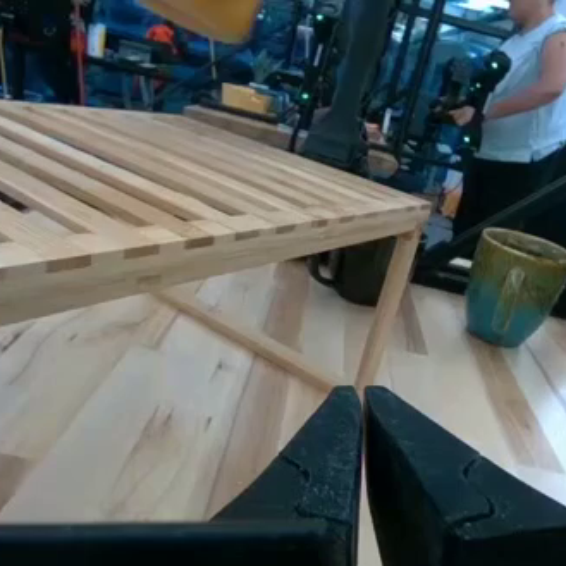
- I'd like to know the width of the teal mug at (x=520, y=264).
[a] 9.9 cm
[b] 14.6 cm
- a
- At what distance from the camera does the teal mug at (x=520, y=264) appear?
[a] 60.6 cm
[b] 129.5 cm
- a
